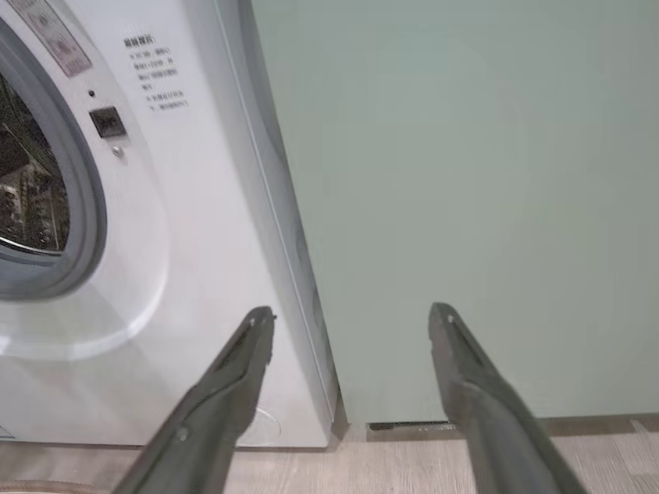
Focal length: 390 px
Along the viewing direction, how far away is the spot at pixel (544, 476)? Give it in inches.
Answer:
2.3 inches
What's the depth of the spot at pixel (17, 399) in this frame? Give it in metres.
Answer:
0.532 metres
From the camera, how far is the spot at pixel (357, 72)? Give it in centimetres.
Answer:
25.1 centimetres
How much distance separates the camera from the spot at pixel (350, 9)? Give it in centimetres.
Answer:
23.2 centimetres
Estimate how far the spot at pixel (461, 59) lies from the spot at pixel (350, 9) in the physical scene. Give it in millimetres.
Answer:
77 millimetres
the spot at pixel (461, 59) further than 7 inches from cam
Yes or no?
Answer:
yes
